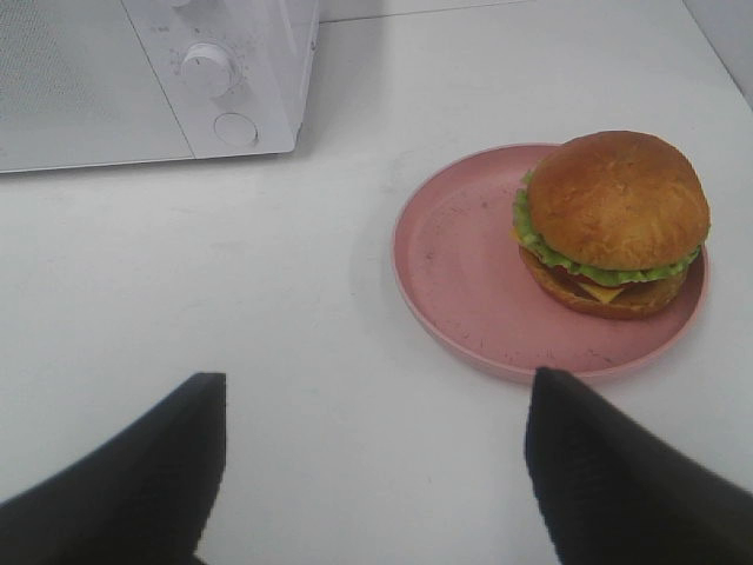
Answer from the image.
* **nearer to end effector the microwave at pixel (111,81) vs the burger:** The burger
* **the round button at pixel (237,130) along-axis offset from the fingertips:** 410mm
* **the pink plate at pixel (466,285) L/R of the jaws:** Right
* **the round button at pixel (237,130) left-right offset from the jaws:** 110mm to the left
* **fingers to the pink plate forward along the tool axis:** 284mm
